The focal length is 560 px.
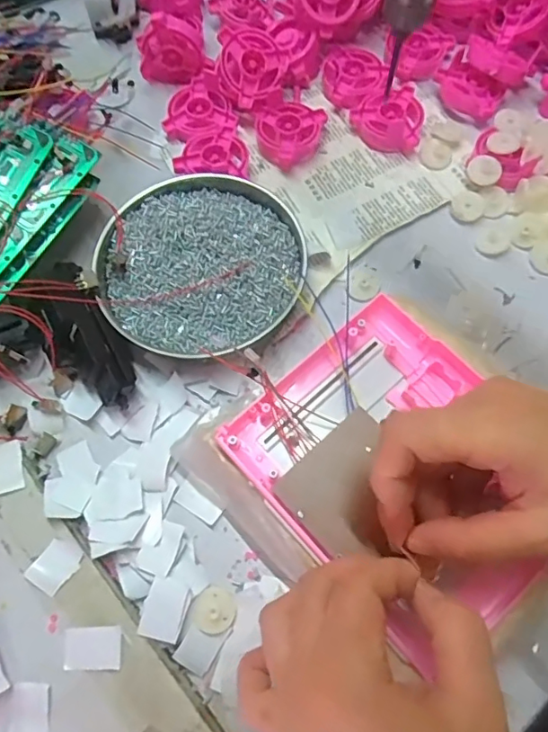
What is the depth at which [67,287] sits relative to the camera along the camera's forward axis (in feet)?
1.130

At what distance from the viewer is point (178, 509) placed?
0.330 m

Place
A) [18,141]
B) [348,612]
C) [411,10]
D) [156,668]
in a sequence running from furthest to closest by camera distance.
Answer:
[18,141]
[156,668]
[411,10]
[348,612]

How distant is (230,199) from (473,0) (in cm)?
25.0

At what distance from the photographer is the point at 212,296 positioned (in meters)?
0.367

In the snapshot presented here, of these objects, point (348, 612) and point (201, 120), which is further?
point (201, 120)

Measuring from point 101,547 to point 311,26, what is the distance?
399 millimetres

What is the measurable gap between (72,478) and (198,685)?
13.4cm

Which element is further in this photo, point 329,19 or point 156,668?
point 329,19

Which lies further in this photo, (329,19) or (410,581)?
(329,19)

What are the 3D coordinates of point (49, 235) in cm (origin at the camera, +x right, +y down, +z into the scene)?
(-14.3, -8.3, 35.6)

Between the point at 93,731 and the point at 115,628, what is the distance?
4.8cm

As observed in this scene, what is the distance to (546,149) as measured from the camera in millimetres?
391

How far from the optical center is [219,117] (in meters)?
0.420

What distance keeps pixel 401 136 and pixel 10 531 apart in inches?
14.54

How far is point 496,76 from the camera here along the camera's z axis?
0.415m

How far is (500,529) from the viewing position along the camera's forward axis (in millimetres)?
230

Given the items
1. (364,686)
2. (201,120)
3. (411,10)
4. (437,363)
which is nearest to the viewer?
(364,686)

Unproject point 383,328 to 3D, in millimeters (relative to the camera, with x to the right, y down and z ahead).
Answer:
(65, -22, 331)

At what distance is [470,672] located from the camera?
206mm

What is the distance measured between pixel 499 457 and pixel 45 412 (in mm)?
264

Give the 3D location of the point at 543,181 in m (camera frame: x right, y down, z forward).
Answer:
(0.189, -0.129, 0.390)

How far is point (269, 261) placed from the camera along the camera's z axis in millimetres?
366
